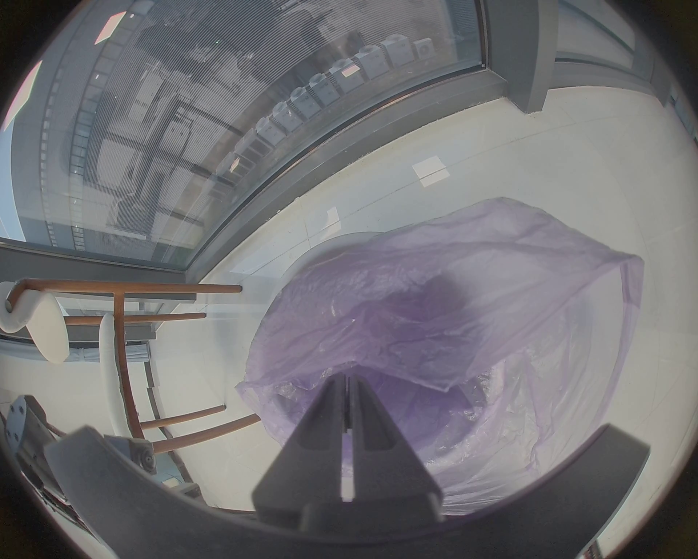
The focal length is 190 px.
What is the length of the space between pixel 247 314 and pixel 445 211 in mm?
620

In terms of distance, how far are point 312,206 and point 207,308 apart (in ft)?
2.13

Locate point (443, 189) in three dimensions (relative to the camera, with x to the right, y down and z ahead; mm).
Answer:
(191, -183, 329)

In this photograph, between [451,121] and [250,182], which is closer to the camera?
[451,121]

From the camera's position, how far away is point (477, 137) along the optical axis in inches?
11.62

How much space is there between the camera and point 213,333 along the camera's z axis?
65.7 centimetres

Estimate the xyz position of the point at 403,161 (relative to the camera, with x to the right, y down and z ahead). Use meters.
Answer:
(0.124, -0.267, 0.367)

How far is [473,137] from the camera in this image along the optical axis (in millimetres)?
299

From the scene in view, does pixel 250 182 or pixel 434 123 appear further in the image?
pixel 250 182

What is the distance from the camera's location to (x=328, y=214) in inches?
17.46

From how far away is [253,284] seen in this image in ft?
1.82

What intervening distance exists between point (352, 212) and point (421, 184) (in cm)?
16.2

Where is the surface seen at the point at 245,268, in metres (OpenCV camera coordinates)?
(-0.343, -0.043, 0.577)

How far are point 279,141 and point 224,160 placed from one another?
16.1cm

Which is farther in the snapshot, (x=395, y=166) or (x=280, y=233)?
(x=280, y=233)

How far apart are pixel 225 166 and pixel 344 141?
13.46 inches

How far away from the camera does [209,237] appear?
2.037 ft

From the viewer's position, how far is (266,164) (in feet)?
1.54

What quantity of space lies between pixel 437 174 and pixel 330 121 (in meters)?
0.30

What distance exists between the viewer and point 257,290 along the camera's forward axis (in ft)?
1.78

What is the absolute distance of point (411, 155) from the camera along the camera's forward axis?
35.9cm
